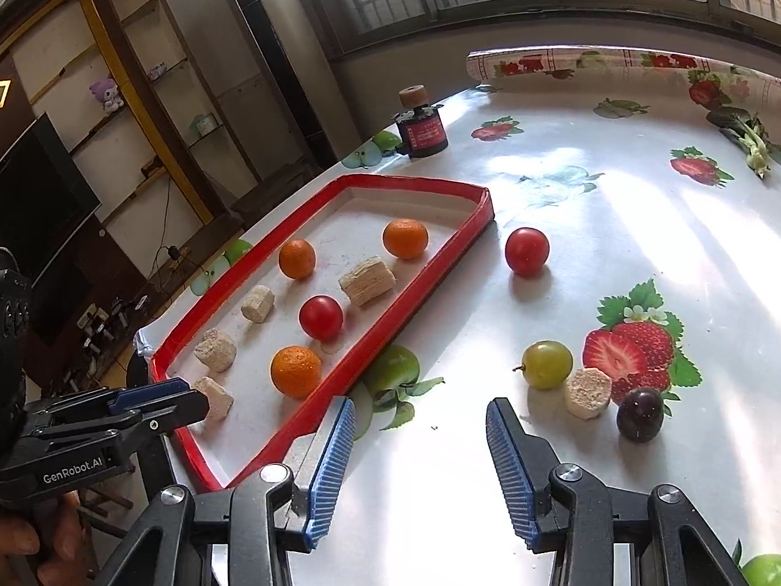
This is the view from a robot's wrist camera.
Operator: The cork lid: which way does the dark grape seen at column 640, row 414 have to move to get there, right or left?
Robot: left
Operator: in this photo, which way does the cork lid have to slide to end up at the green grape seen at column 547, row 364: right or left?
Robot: right
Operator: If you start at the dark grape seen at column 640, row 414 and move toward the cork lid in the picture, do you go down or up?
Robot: up
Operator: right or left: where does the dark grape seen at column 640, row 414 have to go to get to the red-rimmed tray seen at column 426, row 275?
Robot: left
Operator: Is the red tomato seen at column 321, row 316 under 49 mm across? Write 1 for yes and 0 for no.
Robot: 1
